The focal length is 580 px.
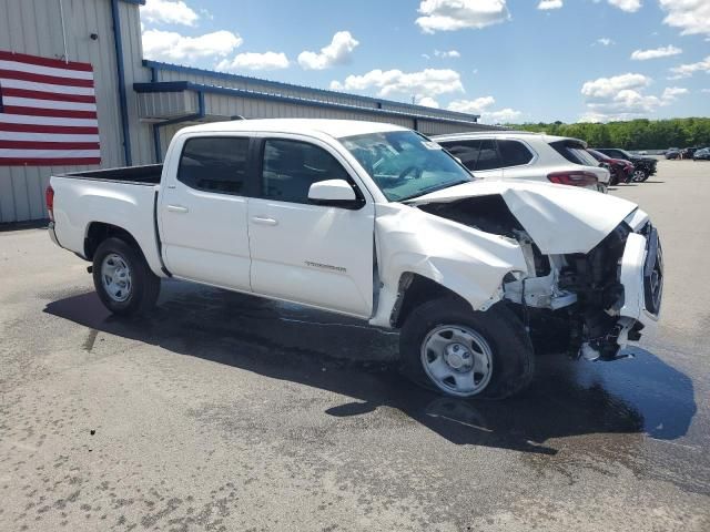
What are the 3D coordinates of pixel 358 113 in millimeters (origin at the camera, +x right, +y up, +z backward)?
(178, 7000, -26766)

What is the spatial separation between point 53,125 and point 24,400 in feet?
42.2

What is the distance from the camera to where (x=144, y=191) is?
5.61 meters

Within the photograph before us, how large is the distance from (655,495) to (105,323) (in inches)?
202

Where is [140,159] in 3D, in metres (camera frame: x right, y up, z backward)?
(-6.52, 3.25, -17.70)

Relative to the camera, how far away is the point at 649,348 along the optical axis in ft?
17.4

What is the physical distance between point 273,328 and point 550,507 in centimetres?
346

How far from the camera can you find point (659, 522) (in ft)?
9.18

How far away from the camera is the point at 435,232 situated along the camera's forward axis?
398cm

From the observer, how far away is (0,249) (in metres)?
10.6

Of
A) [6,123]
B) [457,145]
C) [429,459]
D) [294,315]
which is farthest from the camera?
[6,123]

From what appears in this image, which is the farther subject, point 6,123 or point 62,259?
point 6,123

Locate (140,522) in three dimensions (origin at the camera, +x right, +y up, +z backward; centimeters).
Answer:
(-104, -125, -283)

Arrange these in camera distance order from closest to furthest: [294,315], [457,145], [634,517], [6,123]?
[634,517], [294,315], [457,145], [6,123]

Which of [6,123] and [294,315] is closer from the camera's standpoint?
[294,315]

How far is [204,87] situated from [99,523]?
15.9m

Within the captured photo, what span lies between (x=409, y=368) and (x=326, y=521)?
1.64 meters

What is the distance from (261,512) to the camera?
290 cm

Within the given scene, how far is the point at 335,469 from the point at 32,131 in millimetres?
14376

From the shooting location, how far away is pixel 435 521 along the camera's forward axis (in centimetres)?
282

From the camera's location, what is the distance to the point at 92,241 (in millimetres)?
6238

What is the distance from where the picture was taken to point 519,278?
386 cm

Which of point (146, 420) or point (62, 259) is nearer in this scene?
point (146, 420)
